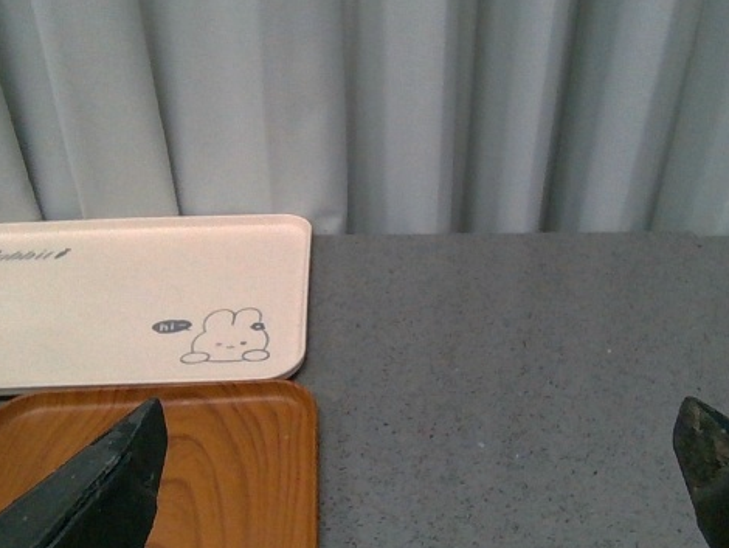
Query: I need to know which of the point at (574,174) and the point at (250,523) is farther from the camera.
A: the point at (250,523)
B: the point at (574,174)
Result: B: the point at (574,174)
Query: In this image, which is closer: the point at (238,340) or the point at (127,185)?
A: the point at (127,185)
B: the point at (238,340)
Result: B: the point at (238,340)
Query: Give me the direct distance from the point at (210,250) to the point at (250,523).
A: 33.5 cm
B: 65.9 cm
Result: A: 33.5 cm
